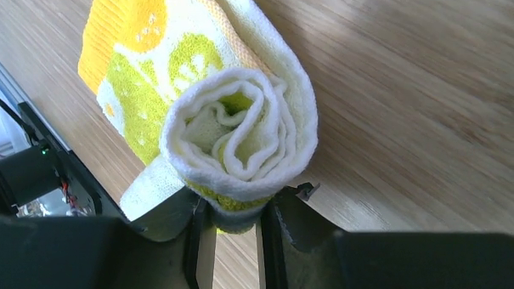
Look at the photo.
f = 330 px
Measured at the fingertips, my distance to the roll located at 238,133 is 5.2cm.
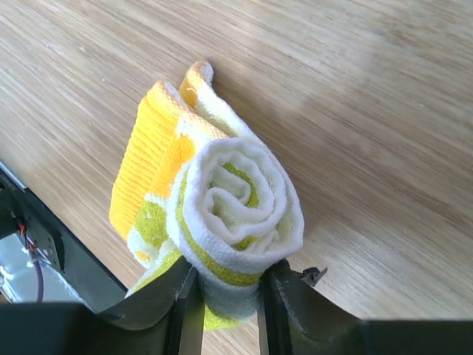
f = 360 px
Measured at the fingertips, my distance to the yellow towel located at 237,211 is 4.0cm.
